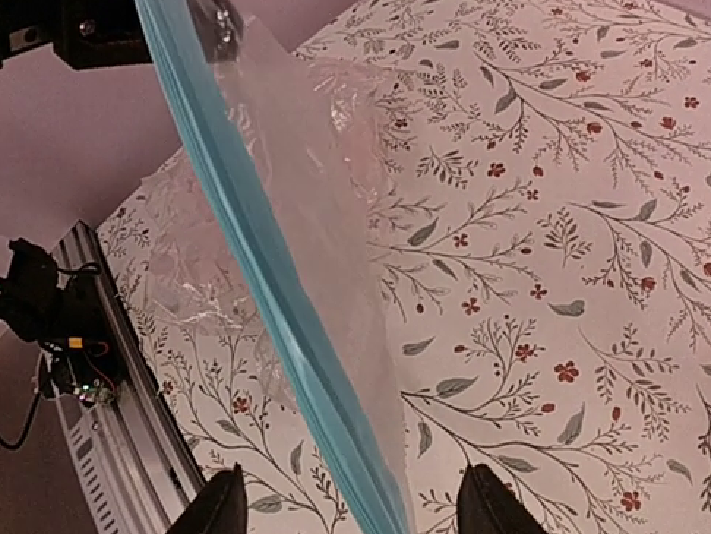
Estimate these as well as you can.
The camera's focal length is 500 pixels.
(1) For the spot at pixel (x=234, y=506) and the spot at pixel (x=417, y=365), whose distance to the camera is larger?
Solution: The spot at pixel (x=417, y=365) is farther.
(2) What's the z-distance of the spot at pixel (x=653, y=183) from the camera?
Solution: I'd estimate 37 centimetres.
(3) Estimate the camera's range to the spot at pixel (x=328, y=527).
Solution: Maybe 34 centimetres.
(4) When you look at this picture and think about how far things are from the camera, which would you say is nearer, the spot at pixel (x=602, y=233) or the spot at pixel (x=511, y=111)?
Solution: The spot at pixel (x=602, y=233) sits closer.
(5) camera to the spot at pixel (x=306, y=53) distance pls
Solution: The camera is 66 centimetres from the spot at pixel (x=306, y=53).
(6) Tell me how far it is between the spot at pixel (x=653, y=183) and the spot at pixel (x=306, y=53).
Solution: Estimated: 49 centimetres.
